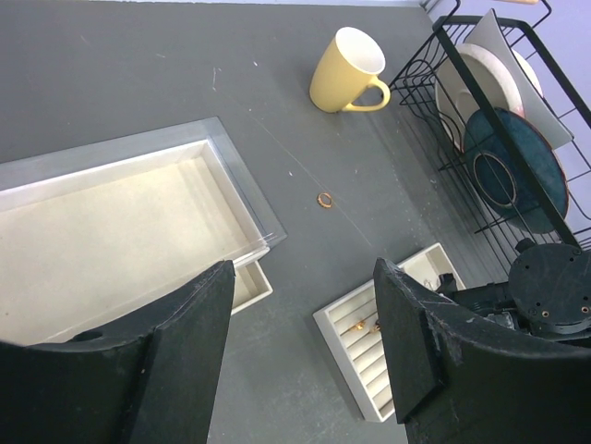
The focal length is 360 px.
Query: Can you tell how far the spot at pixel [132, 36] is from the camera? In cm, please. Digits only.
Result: 46.1
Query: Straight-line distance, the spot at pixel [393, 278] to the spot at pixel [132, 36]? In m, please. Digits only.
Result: 0.495
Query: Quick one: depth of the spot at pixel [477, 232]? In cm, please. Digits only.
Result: 61.9
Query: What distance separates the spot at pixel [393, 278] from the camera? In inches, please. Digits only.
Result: 4.7
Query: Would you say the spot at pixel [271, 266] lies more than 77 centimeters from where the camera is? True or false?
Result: false
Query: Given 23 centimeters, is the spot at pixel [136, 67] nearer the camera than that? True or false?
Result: false
